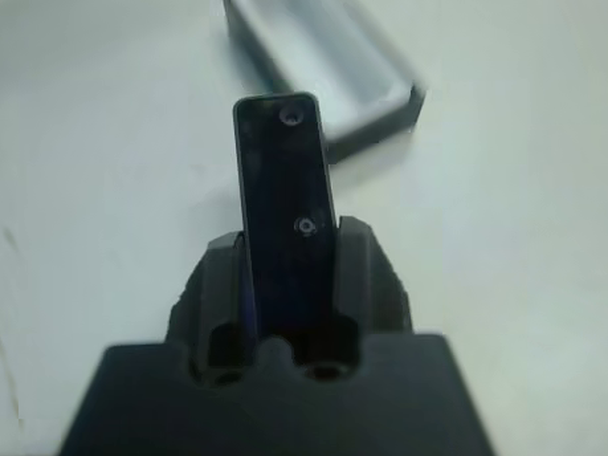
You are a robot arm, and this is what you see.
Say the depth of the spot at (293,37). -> About 207 mm.
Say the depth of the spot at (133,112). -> About 197 mm.
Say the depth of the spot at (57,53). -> About 216 mm.
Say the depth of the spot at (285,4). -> About 208 mm.
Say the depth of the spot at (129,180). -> About 180 mm.
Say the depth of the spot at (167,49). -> About 213 mm.
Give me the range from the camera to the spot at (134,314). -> About 153 mm.
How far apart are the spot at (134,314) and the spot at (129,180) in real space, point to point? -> About 64 mm.
